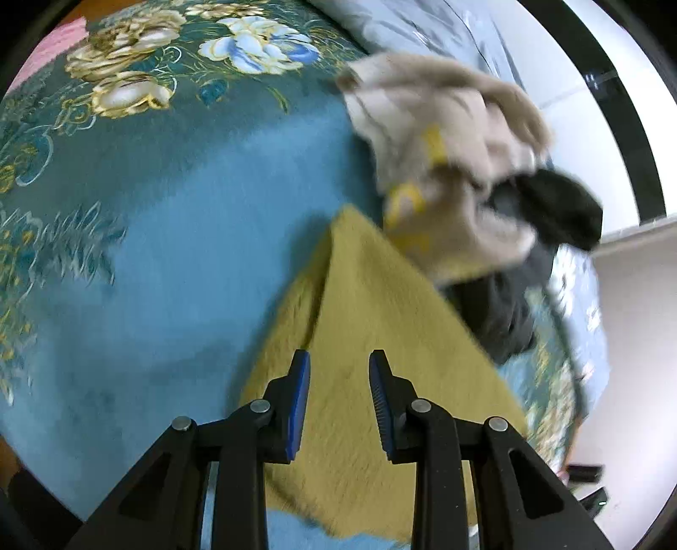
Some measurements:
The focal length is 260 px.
I'd like the distance from the camera to the blue floral carpet near (x=169, y=237). I need it in cm.
17.0 cm
How far off is the mustard-yellow fuzzy garment near (x=372, y=322) from whoever took this picture (cm)?
21.4 cm
For this photo, is the point at (x=535, y=272) or the point at (x=453, y=495) closer to the camera?
the point at (x=453, y=495)
